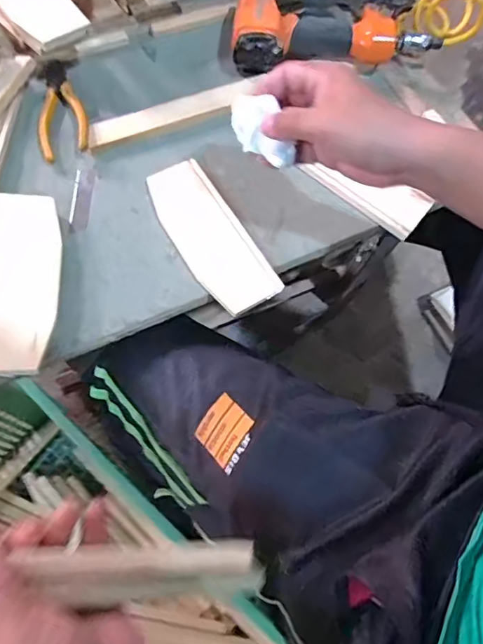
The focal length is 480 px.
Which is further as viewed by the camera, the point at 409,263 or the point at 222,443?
the point at 409,263

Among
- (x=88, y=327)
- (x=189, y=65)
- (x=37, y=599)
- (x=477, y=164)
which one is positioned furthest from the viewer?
(x=189, y=65)

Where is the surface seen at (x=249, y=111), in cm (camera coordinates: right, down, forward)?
(0.7, -18.2, 40.2)

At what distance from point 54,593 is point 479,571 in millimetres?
281

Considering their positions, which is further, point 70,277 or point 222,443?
point 70,277

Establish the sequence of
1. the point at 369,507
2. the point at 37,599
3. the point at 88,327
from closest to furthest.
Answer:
the point at 37,599 < the point at 369,507 < the point at 88,327

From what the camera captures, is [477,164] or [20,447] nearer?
[477,164]

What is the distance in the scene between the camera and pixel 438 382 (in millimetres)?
987

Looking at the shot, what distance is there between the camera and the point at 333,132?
1.183ft

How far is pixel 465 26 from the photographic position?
597mm

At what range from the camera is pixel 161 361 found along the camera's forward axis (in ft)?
1.598

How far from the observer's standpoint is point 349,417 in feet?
1.549

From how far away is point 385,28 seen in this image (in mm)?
577

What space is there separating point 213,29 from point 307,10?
133 millimetres

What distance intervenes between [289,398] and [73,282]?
24.0cm

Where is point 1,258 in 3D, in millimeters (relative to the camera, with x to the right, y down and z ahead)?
(-237, -63, 459)

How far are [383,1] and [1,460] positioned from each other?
899mm

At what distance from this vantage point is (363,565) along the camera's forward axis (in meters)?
0.367

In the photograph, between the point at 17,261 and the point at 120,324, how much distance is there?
4.76 inches

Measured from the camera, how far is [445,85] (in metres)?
1.304

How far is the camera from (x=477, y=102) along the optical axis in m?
1.266

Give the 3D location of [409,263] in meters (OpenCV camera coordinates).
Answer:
(0.360, -0.128, 1.056)

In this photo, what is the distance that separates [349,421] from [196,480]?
149 mm
